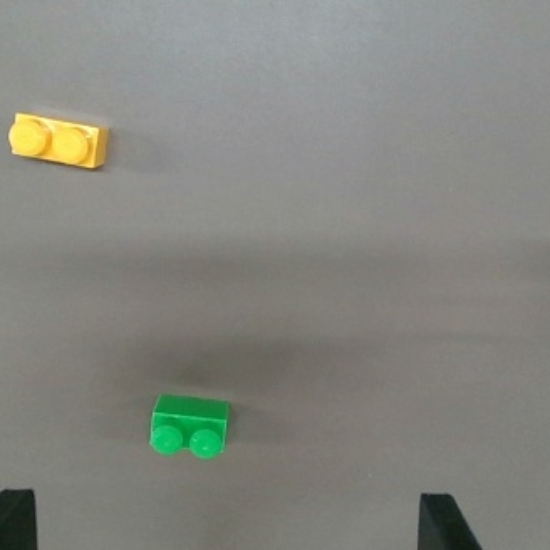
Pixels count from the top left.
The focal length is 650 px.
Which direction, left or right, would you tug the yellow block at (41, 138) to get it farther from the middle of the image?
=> left
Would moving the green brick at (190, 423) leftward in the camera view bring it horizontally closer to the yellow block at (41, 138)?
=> yes
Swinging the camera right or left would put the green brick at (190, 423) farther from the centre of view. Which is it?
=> right
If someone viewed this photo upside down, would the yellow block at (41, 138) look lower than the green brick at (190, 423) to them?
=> yes
